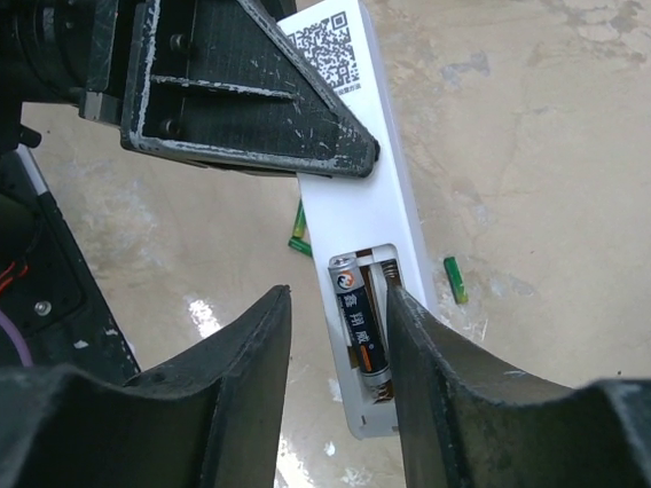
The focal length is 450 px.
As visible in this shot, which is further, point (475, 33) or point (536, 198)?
point (475, 33)

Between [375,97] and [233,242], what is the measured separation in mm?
317

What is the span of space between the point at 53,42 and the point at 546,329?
0.404 metres

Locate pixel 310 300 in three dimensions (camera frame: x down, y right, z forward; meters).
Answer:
(0.052, -0.014, 0.418)

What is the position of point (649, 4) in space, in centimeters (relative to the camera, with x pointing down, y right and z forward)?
(-26.8, 36.2, 48.3)

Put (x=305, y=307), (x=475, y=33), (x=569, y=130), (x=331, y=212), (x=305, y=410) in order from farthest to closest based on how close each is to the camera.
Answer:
(x=475, y=33), (x=569, y=130), (x=305, y=307), (x=305, y=410), (x=331, y=212)

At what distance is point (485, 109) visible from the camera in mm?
461

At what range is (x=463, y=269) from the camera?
0.415m

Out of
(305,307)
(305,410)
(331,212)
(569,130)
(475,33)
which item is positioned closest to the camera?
(331,212)

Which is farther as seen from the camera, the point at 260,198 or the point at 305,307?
the point at 260,198

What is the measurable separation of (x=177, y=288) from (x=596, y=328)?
386 millimetres

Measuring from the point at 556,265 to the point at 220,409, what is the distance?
1.356 ft

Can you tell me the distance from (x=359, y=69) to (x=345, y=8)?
0.072 ft

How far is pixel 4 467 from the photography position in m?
0.031

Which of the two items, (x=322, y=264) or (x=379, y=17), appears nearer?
(x=322, y=264)

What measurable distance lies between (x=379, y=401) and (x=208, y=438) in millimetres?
96

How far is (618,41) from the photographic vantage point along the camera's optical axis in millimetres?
472

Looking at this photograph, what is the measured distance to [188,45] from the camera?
160mm

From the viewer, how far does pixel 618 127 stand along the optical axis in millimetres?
443

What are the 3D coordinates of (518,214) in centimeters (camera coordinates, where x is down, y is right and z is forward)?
(-2.8, 18.6, 42.6)

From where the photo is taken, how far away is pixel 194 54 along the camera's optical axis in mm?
162

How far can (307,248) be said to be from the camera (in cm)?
42.4

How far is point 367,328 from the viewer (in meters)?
0.146
